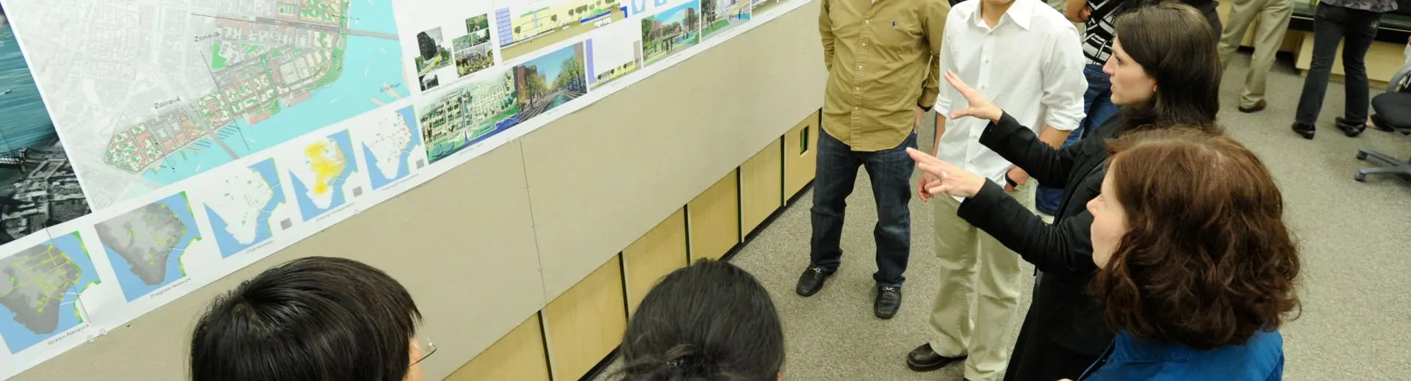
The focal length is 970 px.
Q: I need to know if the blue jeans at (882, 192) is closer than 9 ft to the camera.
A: nope
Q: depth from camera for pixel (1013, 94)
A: approx. 13 ft
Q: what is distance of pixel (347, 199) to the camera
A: approx. 10 ft
